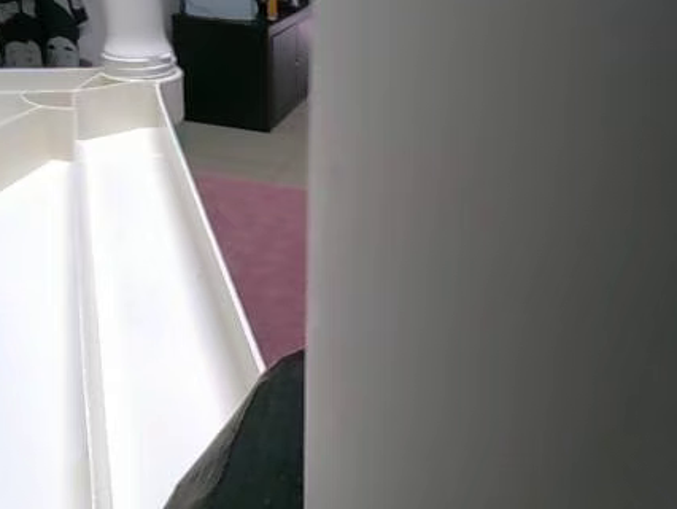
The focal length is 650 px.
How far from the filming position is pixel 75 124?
0.375 meters

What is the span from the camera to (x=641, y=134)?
0.047 m

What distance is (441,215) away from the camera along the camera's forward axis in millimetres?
54

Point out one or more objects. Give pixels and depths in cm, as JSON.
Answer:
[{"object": "leg", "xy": [572, 290], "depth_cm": 5.2}]

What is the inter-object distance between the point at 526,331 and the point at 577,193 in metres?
0.013

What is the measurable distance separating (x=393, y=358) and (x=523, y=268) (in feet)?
0.050

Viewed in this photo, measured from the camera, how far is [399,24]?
0.052m

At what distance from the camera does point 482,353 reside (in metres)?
0.056

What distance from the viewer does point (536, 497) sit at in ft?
0.189

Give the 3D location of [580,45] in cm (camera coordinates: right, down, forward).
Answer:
(1.8, -1.6, 4.7)

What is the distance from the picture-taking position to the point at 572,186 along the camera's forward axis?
49mm

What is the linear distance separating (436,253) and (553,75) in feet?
0.056

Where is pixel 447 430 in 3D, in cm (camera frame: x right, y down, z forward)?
(1.0, 1.7, 5.8)

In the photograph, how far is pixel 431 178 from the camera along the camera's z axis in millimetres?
54
